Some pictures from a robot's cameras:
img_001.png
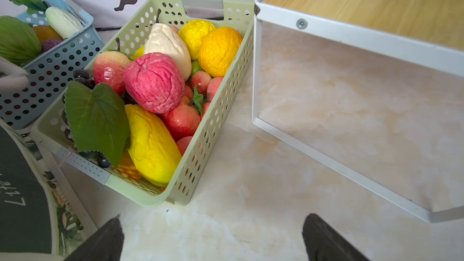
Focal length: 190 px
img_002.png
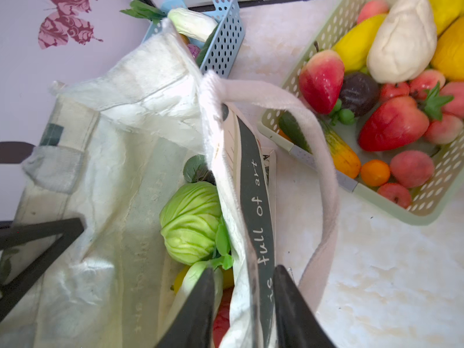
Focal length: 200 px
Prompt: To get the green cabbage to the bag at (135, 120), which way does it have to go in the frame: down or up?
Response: up

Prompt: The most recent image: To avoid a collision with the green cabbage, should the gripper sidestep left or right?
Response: right

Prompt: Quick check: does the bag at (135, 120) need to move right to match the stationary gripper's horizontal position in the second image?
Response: yes

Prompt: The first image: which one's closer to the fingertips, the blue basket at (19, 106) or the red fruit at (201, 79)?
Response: red fruit

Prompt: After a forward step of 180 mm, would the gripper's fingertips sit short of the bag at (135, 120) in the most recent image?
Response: no

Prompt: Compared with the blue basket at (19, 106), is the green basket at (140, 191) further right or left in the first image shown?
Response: right

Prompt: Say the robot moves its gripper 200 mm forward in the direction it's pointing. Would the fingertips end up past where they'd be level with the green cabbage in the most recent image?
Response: yes

